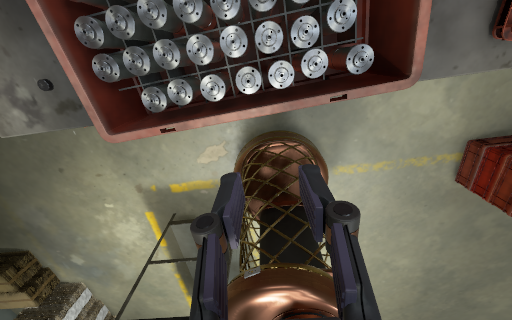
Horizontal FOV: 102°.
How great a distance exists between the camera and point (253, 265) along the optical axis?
1.77 m

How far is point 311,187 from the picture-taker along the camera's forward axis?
11.5cm

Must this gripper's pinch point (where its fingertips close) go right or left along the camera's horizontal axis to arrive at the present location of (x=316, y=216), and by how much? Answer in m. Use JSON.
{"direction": "right", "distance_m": 0.020}

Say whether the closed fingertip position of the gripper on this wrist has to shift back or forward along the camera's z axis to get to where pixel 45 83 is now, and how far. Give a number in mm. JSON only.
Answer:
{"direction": "forward", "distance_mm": 218}

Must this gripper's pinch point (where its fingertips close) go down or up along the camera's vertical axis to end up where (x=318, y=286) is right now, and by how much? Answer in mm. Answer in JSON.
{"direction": "down", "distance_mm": 278}

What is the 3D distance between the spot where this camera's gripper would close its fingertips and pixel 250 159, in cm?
98.1

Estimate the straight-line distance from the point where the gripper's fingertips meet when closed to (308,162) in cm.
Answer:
101.2

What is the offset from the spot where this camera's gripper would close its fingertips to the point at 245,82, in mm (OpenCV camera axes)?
(-23, -119, 125)

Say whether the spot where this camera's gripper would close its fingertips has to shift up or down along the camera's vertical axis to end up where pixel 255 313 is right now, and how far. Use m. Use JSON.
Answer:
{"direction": "down", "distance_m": 0.347}

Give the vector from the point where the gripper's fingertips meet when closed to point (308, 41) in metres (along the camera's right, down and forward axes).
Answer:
(0.051, -0.160, 0.108)

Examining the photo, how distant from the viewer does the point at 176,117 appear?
29.7 centimetres

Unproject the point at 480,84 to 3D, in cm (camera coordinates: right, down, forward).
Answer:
(119.2, -40.1, 111.0)

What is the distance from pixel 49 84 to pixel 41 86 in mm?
13

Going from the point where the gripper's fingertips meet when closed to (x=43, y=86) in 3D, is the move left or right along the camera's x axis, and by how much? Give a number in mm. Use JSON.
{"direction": "left", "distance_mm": 370}

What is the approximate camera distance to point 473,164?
1.22 meters

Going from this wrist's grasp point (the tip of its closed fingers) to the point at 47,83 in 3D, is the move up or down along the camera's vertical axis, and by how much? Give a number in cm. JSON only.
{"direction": "up", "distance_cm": 15.2}

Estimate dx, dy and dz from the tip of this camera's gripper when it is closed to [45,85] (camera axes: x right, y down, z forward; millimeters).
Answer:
(-366, -149, 219)

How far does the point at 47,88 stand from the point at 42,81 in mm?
12

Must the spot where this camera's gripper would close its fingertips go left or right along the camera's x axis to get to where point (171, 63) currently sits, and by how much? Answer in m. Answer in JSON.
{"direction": "left", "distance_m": 0.113}
